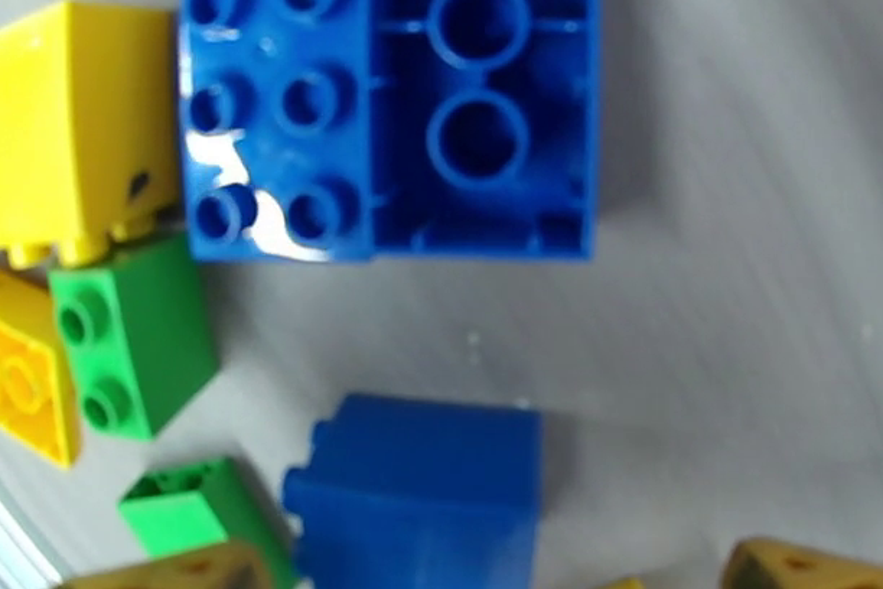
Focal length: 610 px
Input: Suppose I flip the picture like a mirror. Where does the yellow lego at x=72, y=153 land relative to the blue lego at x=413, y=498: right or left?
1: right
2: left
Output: 1
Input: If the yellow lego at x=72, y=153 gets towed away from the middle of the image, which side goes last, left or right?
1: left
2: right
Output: 2
